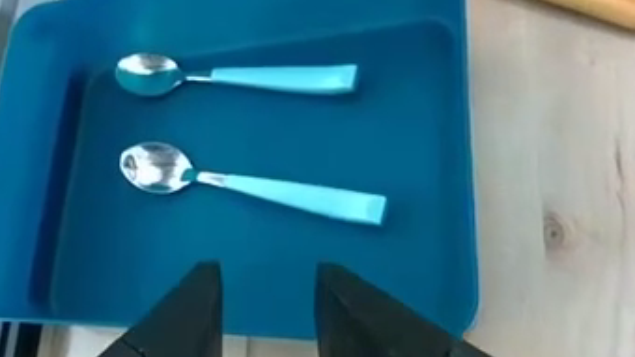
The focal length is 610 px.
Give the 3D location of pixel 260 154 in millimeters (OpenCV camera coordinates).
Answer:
(-33, -14, 337)

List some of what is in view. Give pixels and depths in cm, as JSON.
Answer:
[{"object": "blue bin", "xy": [432, 243], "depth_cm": 29.8}]

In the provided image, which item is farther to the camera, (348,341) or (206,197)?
(206,197)

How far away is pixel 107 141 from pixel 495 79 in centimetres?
22.6

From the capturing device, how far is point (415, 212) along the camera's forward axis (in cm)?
30.5

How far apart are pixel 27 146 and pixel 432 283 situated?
0.788 ft

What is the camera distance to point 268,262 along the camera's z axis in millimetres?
316

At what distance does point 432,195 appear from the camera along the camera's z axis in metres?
0.306

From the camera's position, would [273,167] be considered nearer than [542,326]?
No

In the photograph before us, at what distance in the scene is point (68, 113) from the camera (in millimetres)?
373

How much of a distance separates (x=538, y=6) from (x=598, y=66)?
0.042 meters

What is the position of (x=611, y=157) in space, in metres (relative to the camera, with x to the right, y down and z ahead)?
(0.126, -0.009, 0.288)

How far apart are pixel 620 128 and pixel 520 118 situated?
0.041 meters

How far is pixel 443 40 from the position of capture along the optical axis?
0.328 metres

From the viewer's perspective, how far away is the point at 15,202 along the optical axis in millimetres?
329

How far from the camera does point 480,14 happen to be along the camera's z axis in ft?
1.077

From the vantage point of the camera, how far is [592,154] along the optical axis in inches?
11.45

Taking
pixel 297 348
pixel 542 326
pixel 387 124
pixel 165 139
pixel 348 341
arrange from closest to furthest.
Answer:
pixel 348 341, pixel 542 326, pixel 297 348, pixel 387 124, pixel 165 139
